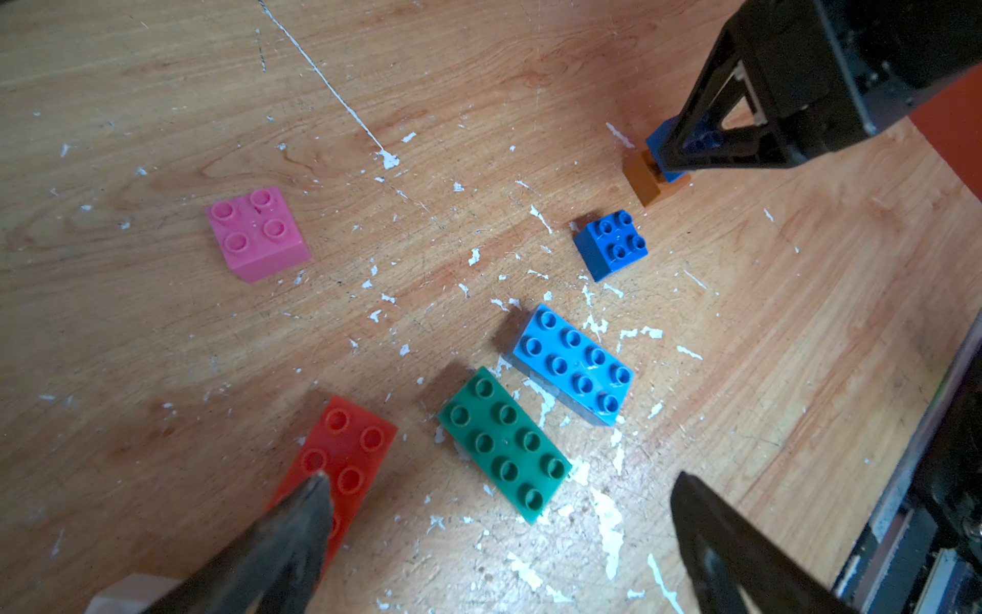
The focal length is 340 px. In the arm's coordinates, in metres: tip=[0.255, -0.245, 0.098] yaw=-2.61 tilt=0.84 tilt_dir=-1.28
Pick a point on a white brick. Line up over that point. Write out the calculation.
White brick: at (132, 594)
Going straight down, the gripper lands at: (453, 464)
Error right in the picture ~ -0.114 m
Error up in the picture ~ -0.035 m
Picture right, in the arm's axes = (cos(yaw), sin(yaw)) = (cos(-2.61), sin(-2.61)) = (-0.862, -0.507)
Picture up, in the arm's axes = (-sin(yaw), cos(yaw)) = (0.507, -0.862)
Move = error right * picture right + error up * picture up = -0.114 * (-0.862, -0.507) + (-0.035) * (0.507, -0.862) = (0.081, 0.088) m
New position = tip + move = (0.255, -0.245) + (0.081, 0.088) = (0.336, -0.157) m
Distance to move = sqrt(0.081**2 + 0.088**2) = 0.120 m
Lined up to begin with (within 0.02 m)? 0.120 >= 0.02, so no
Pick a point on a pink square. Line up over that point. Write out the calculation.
Pink square: at (258, 231)
Going straight down, the gripper lands at: (453, 464)
Error right in the picture ~ -0.098 m
Error up in the picture ~ 0.097 m
Picture right, in the arm's axes = (cos(yaw), sin(yaw)) = (cos(-2.61), sin(-2.61)) = (-0.862, -0.507)
Picture up, in the arm's axes = (-sin(yaw), cos(yaw)) = (0.507, -0.862)
Move = error right * picture right + error up * picture up = -0.098 * (-0.862, -0.507) + 0.097 * (0.507, -0.862) = (0.134, -0.034) m
New position = tip + move = (0.255, -0.245) + (0.134, -0.034) = (0.389, -0.279) m
Distance to move = sqrt(0.134**2 + (-0.034)**2) = 0.138 m
Lined up to begin with (within 0.02 m)? 0.138 >= 0.02, so no
